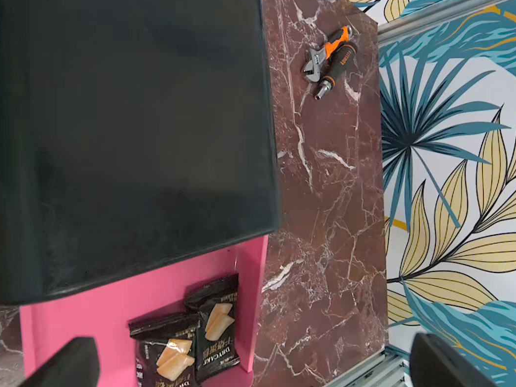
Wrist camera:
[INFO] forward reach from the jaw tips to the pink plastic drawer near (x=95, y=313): 9.1 centimetres
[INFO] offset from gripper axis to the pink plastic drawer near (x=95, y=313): 10.4 centimetres left, 9.5 centimetres down
